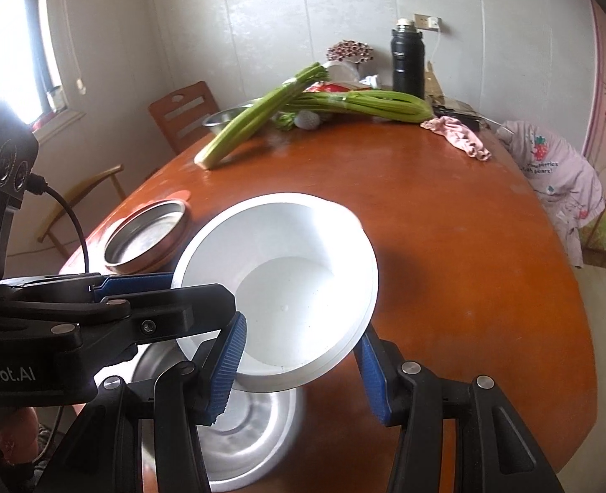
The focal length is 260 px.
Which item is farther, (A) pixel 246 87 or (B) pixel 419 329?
(A) pixel 246 87

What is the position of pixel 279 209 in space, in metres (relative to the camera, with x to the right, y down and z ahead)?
(-0.014, -0.022, 0.152)

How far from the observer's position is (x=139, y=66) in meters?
0.919

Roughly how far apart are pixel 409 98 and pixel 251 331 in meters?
0.663

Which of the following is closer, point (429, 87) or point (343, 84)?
point (343, 84)

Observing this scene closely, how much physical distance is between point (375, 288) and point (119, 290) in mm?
130

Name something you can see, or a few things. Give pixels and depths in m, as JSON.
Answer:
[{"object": "wooden chair", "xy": [183, 111], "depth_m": 1.129}]

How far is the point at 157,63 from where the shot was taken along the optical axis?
1.026 meters

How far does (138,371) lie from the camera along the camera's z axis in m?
0.165

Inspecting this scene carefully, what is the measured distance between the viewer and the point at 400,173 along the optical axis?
0.399 meters

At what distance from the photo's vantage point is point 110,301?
66mm

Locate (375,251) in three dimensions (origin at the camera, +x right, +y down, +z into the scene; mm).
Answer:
(82, 6, 283)

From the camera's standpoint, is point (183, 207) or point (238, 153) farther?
point (238, 153)

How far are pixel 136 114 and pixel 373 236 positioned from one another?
1.370 metres

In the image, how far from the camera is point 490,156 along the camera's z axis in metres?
0.433

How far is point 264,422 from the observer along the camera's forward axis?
164 mm

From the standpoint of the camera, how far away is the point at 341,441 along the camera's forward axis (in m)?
0.150

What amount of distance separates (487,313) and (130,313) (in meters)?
0.281
